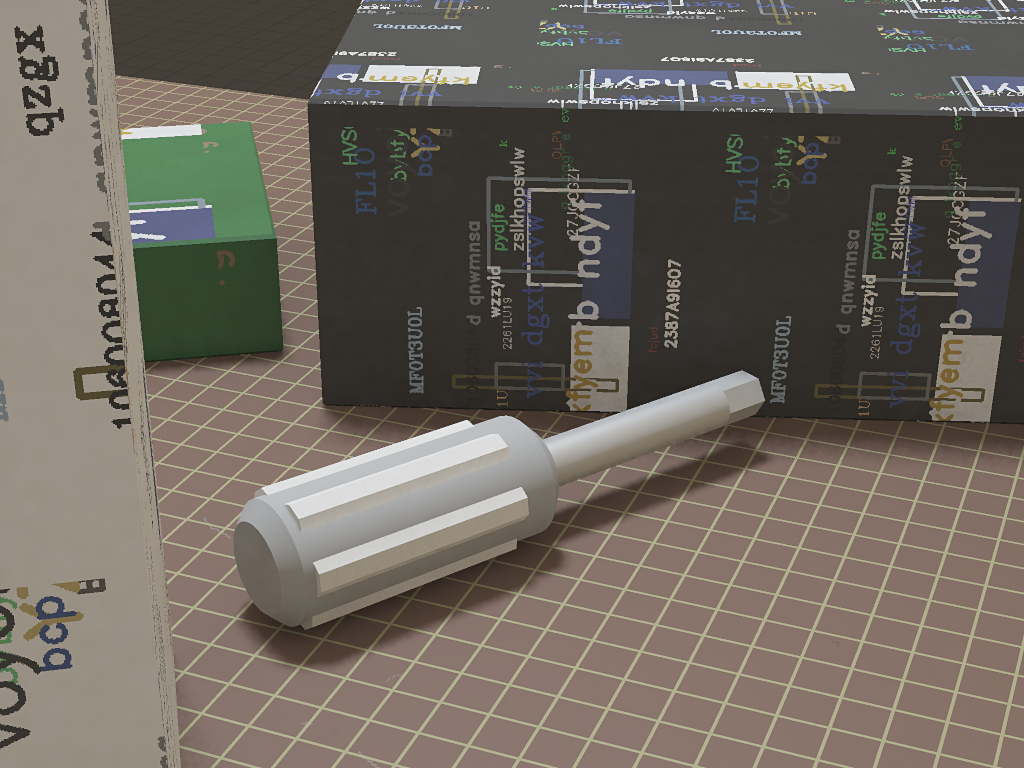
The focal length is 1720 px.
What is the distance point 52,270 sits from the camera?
0.519 feet

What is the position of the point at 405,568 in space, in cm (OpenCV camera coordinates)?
(-1.8, 3.1, 29.1)

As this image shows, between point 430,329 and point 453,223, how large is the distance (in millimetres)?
24

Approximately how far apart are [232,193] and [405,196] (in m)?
0.072

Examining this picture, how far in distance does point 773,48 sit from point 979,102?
52 millimetres

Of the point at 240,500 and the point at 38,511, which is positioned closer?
the point at 38,511

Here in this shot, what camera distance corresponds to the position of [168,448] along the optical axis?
34.8cm

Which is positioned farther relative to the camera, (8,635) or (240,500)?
(240,500)

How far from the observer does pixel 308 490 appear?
28.6 centimetres

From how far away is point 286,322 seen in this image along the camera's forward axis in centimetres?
40.4

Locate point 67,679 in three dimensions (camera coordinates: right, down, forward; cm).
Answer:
(-4.6, 3.1, 17.8)

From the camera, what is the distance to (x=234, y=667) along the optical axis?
0.922 feet

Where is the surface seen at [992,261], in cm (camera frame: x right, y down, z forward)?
(9.6, -2.4, 34.2)

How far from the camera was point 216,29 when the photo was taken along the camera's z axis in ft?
10.443

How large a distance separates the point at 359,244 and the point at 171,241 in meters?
0.050

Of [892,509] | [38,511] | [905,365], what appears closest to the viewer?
[38,511]

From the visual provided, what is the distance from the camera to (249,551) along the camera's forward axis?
0.286 metres

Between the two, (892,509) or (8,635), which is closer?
(8,635)

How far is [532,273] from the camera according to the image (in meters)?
0.349

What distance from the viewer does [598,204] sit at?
1.119 feet

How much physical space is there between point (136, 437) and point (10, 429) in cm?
1.9

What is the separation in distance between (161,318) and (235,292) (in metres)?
0.017

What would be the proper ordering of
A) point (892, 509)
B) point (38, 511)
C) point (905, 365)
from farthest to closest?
point (905, 365), point (892, 509), point (38, 511)
